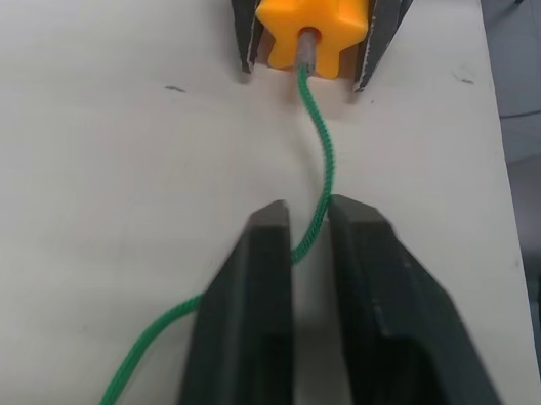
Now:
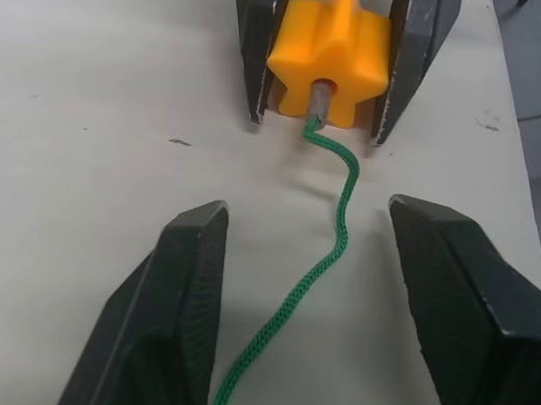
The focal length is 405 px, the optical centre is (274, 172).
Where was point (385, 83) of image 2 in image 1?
[366, 29]
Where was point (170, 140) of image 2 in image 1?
[166, 87]
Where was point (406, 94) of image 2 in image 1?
[382, 35]
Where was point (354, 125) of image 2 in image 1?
[338, 75]
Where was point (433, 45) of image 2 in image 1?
out of view
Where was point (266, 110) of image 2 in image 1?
[257, 62]
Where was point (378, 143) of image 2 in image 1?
[361, 87]
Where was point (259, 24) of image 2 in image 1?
out of view
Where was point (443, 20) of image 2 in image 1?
out of view
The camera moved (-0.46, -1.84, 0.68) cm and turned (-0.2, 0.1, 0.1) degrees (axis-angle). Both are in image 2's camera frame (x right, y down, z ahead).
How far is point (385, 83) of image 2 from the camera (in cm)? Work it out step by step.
In image 1: (366, 29)
Lens distortion: small
Corrected for the turn = (366, 29) rotated by (0.2, -0.1, -0.1) degrees = (365, 27)
Parallax in y = 27 − 83 = -56 px
Pixels from centre = 27 − 172 = -145 px
Depth = (focal length × move down − pixels from centre × move ahead) / parallax = (405 × (-1.84) − (-145) × 0.68) / (-56) = (-745.2 − (-98.6)) / (-56) = -646.6 / (-56) = 11.5 cm
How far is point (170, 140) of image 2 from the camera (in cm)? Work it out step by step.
In image 1: (166, 87)
Lens distortion: small
Corrected for the turn = (166, 87) rotated by (0.2, -0.1, -0.1) degrees = (165, 86)
Parallax in y = 86 − 140 = -54 px
Pixels from centre = 86 − 172 = -86 px
Depth = (focal length × move down − pixels from centre × move ahead) / parallax = (405 × (-1.84) − (-86) × 0.68) / (-54) = (-745.2 − (-58.48)) / (-54) = -686.72 / (-54) = 12.7 cm
